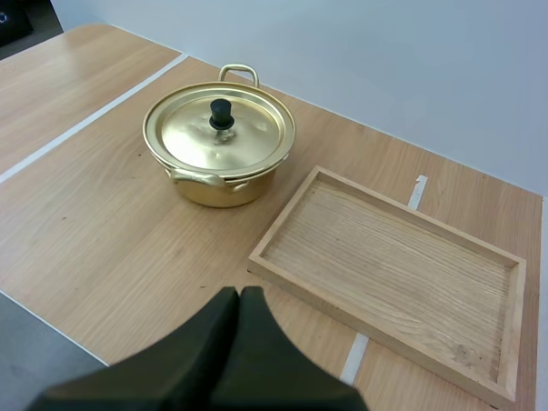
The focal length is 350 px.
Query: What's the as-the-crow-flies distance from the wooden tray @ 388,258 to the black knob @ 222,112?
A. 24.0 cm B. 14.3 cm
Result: A.
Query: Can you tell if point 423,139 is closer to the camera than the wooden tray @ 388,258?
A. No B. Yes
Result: A.
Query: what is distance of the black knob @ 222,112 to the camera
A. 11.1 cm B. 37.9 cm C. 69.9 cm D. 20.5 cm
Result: B.
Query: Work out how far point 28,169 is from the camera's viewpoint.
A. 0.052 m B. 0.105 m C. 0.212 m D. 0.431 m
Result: D.
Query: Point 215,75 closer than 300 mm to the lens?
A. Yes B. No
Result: B.
